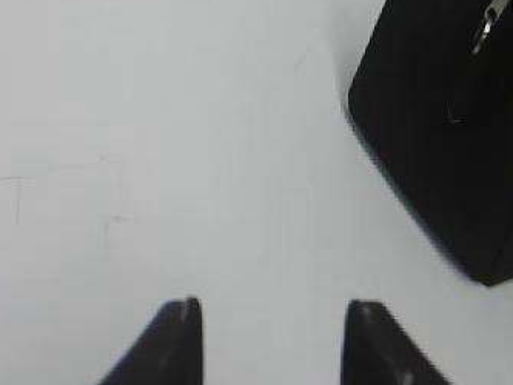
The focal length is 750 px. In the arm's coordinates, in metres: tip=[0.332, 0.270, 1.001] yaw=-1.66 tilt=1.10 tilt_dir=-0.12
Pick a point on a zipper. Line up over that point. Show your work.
Zipper: at (501, 6)
Spot straight below the gripper: below the picture
Offset right in the picture ≈ 0.110 m
Offset up in the picture ≈ 0.226 m
Picture right, in the arm's axes = (cos(yaw), sin(yaw)) = (cos(-1.66), sin(-1.66)) = (-0.089, -0.996)
Picture up, in the arm's axes = (-sin(yaw), cos(yaw)) = (0.996, -0.089)
Move = offset right × picture right + offset up × picture up = 0.110 × (-0.089, -0.996) + 0.226 × (0.996, -0.089) = (0.215, -0.130) m
Target = tip + move = (0.332, 0.270) + (0.215, -0.130) = (0.547, 0.140) m
Length of the move = √(0.215² + (-0.130)²) = 0.251 m
Already lined up (within 0.02 m)? 0.251 ≥ 0.02, so no
